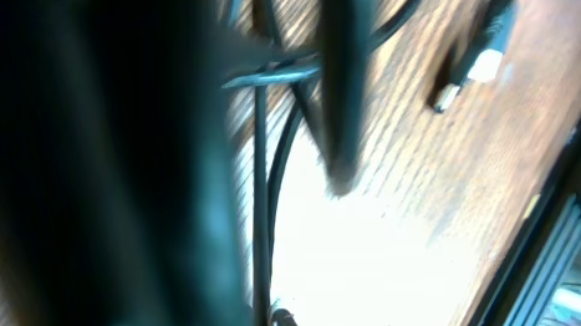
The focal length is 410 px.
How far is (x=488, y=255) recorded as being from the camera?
27.5 cm

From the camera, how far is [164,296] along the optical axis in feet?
0.39

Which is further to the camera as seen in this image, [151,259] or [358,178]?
[358,178]

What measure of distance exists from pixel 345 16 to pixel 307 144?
1.98 inches

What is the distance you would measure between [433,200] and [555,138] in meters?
0.14

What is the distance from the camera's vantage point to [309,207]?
0.546 feet

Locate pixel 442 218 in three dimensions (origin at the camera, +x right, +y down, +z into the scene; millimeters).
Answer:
(85, 31, 230)

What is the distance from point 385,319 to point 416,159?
0.09 metres

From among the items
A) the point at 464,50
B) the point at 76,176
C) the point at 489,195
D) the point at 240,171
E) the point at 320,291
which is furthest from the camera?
the point at 489,195

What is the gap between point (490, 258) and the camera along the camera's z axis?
277 millimetres

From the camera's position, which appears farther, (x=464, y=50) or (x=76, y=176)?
(x=464, y=50)

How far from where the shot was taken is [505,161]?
0.859 feet

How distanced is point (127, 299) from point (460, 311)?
231 millimetres

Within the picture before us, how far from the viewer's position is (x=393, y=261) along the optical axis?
211 mm

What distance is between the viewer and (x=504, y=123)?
0.25 m

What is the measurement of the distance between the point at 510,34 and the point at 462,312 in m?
0.17

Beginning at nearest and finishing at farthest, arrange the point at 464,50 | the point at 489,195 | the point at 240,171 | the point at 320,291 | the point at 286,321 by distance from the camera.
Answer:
the point at 286,321, the point at 240,171, the point at 320,291, the point at 464,50, the point at 489,195

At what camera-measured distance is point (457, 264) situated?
0.826ft

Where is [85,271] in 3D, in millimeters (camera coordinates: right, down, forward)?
(-57, 30, 107)

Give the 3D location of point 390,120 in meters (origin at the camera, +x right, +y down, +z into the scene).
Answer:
(0.045, -0.019, 0.186)

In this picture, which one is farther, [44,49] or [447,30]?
[447,30]

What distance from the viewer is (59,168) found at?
101mm

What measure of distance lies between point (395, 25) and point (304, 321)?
0.13 m
